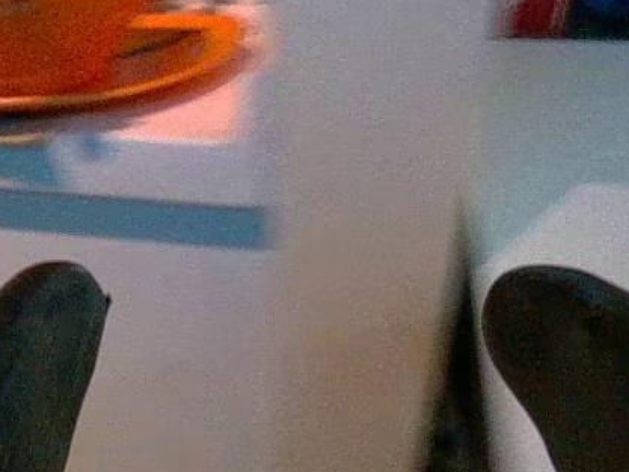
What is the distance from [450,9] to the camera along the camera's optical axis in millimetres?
214

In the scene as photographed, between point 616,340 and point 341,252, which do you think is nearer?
point 616,340

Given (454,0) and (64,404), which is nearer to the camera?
(64,404)

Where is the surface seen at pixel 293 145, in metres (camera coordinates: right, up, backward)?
(-0.009, 0.037, -0.250)

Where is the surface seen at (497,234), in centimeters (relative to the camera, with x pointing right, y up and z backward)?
(8.9, 0.1, -31.3)

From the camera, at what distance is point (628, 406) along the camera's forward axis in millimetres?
76

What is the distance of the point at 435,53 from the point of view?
0.222m

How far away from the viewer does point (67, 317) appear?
0.278 ft

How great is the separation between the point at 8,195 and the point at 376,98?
19.8 cm

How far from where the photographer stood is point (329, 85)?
0.234 metres

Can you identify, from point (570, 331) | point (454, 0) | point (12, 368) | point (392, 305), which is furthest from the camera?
point (392, 305)

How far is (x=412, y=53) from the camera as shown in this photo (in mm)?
223

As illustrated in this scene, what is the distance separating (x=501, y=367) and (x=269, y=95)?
6.44 inches

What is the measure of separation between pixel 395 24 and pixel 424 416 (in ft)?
0.646

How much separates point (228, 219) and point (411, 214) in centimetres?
8.3

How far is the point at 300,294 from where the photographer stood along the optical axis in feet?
0.953

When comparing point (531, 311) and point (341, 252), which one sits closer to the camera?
point (531, 311)

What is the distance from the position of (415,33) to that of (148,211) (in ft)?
0.488

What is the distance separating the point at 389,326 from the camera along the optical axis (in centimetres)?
28.8

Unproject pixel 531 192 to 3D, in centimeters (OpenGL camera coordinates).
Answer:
(11.7, 2.4, -34.5)

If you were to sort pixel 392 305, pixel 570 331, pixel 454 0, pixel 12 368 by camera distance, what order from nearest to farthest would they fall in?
pixel 12 368 < pixel 570 331 < pixel 454 0 < pixel 392 305

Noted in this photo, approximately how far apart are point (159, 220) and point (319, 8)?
129 mm

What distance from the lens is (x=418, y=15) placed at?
0.709 feet
